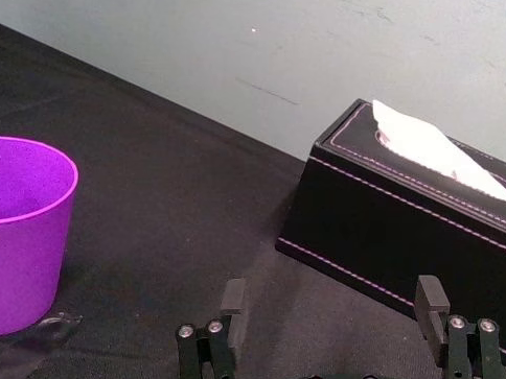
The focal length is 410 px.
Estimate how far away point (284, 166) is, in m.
0.419
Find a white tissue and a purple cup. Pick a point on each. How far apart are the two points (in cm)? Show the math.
White tissue: at (414, 139), depth ~ 29.6 cm
Purple cup: at (22, 181), depth ~ 21.4 cm
Difference in the image plane ~ 22.8 cm
Depth difference = 29.6 - 21.4 = 8.2 cm
Straight-line distance = sqrt(difference in the image plane**2 + depth difference**2) = sqrt(22.8**2 + 8.2**2) = 24.2 cm
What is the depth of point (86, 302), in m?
0.228
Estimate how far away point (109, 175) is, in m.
0.324
